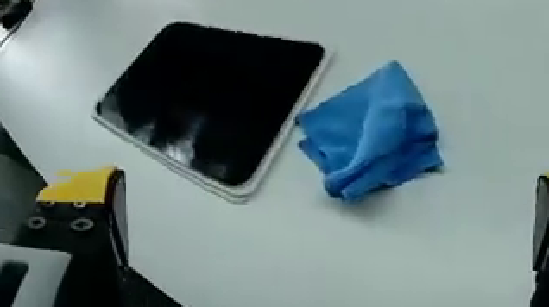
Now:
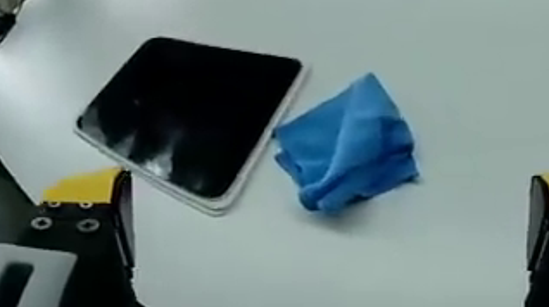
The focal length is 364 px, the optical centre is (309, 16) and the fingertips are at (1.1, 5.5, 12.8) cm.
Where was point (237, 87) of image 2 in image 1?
[258, 73]
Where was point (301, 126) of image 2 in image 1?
[324, 113]
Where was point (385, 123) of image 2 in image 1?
[410, 111]
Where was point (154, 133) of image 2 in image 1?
[175, 120]
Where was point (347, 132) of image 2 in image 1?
[372, 120]
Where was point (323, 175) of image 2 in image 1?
[348, 162]
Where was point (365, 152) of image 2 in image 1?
[390, 140]
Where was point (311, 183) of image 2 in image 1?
[336, 170]
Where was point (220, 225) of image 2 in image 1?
[242, 211]
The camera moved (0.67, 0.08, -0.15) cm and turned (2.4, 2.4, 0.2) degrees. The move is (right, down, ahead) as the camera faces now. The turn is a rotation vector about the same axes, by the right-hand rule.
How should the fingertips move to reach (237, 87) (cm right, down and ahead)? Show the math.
Match in image 1: (258, 73)
Lens distortion: small
Without the rotation = (258, 73) rotated by (-2.4, -2.4, -0.2) degrees = (242, 89)
Parallax in x = 242 - 237 = 5 px, too small to triangulate
Estimated depth ≈ 33.1 cm
Right of the camera ≈ -6.7 cm
Down from the camera ≈ 6.6 cm
From the fingertips = (right, down, depth) - fingertips = (-6.7, 6.6, 33.1) - (1.1, 5.5, 12.8) = (-7.8, 1.1, 20.3) cm
Between the fingers? no
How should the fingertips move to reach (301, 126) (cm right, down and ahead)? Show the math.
Match in image 1: (324, 113)
Lens distortion: small
Without the rotation = (324, 113) rotated by (-2.4, -2.4, -0.2) degrees = (309, 129)
Parallax in x = 309 - 301 = 8 px, too small to triangulate
Estimated depth ≈ 27.0 cm
Right of the camera ≈ -0.6 cm
Down from the camera ≈ 8.4 cm
From the fingertips = (right, down, depth) - fingertips = (-0.6, 8.4, 27.0) - (1.1, 5.5, 12.8) = (-1.7, 2.9, 14.2) cm
Between the fingers? no
